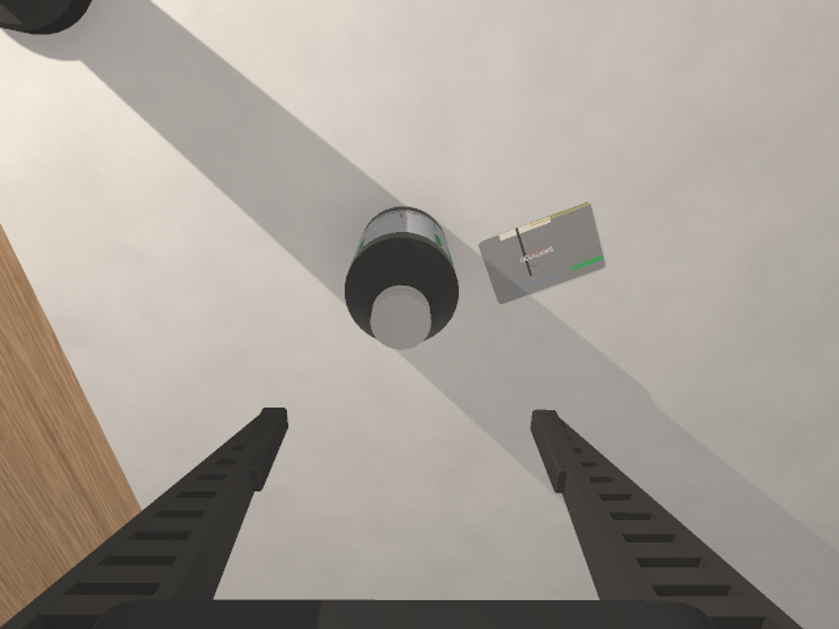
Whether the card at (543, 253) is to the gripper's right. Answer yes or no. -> Yes.
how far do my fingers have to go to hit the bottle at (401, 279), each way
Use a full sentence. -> To touch the bottle at (401, 279), the robot must shift its gripper 0.5cm left, 0.6cm up and 11.9cm forward.
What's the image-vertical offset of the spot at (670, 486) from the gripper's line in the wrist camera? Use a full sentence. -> In the wrist view, the vertical jog that puts the tool tip in line with the spot at (670, 486) is 23.9cm down.
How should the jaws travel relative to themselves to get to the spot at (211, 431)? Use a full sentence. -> Your fingertips get to the spot at (211, 431) if you move the hand 17.7cm left, 16.9cm down and 23.8cm forward.
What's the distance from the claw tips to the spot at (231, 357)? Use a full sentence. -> The spot at (231, 357) sits 29.5cm from the gripper's fingertips.
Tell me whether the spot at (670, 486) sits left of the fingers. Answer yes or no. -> No.
